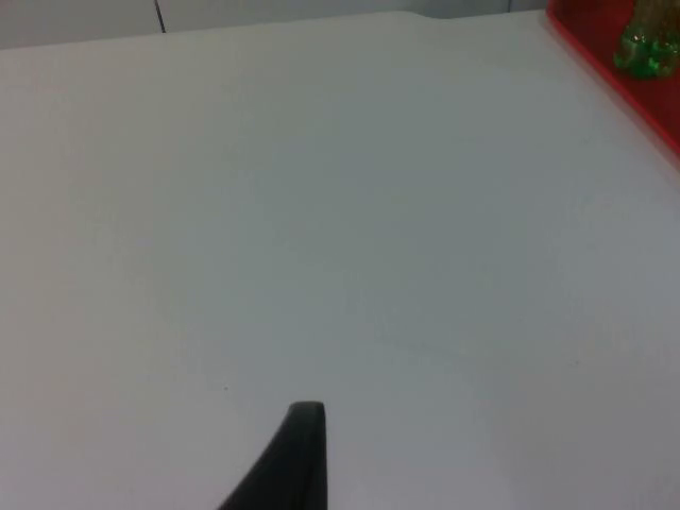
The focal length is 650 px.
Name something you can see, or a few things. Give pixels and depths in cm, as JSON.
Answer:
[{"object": "tray", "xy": [605, 64], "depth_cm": 66.0}]

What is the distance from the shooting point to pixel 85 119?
2.084 feet

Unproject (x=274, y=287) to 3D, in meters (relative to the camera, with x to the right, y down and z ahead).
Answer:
(-0.053, 0.016, 0.497)

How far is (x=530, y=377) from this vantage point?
443 millimetres

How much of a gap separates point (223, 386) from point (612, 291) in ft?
0.957

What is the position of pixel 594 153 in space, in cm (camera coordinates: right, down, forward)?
(22.4, -10.1, 58.7)

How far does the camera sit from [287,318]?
47.8 cm

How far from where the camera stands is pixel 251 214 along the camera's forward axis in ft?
1.799

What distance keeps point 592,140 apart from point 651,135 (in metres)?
0.055

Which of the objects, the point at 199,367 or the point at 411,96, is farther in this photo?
the point at 411,96

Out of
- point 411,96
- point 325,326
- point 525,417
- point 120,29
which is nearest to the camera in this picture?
point 525,417

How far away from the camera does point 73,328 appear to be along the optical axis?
47.7cm

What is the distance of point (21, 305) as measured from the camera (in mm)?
491

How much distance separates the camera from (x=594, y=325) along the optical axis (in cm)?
46.9

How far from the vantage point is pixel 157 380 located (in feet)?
1.467

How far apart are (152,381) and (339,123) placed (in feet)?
1.003

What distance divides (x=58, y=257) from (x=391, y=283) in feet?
0.867
